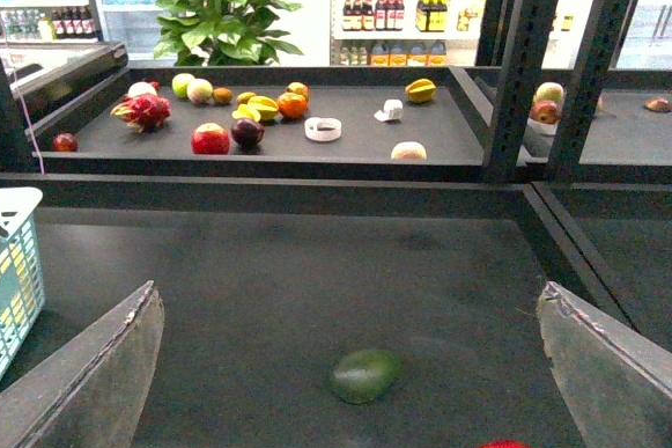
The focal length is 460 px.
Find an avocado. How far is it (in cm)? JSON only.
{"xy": [367, 374], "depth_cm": 54.6}
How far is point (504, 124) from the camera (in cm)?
85.1
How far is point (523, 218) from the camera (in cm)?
84.4
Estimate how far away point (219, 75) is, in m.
1.637
